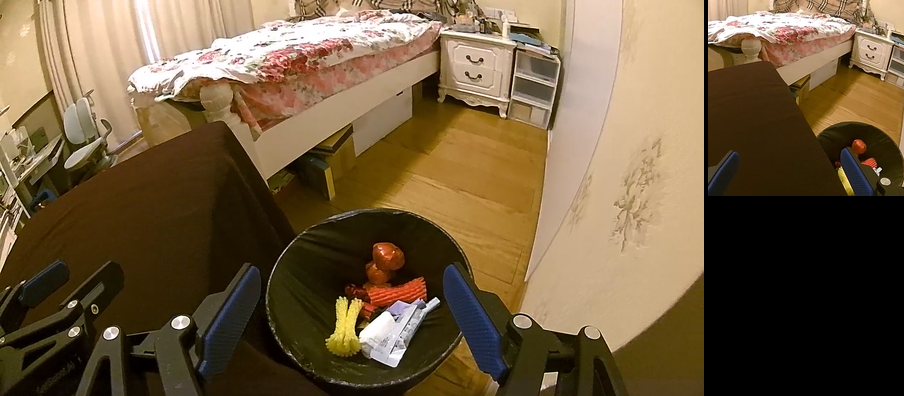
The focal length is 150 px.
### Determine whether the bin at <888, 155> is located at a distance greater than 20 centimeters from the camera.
yes

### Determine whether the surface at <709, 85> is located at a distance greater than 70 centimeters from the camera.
no

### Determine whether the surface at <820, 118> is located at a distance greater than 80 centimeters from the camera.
yes

